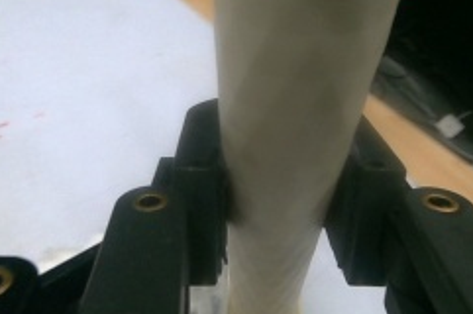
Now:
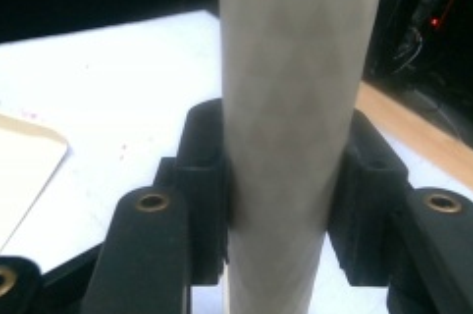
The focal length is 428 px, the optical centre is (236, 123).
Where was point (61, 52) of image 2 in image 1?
out of view
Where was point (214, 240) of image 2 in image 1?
on the gripper
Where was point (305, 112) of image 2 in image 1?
moved
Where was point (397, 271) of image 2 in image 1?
on the gripper
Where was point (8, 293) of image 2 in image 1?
on the gripper
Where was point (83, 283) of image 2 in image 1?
on the gripper
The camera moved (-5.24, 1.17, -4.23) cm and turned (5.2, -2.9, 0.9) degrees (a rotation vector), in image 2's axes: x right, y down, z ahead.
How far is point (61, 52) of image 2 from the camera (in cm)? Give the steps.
In image 1: out of view, so can't triangulate
Estimated depth ≈ 42.8 cm
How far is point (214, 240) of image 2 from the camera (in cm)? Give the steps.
In image 1: it moves with the camera, so can't triangulate
Estimated depth ≈ 8.0 cm
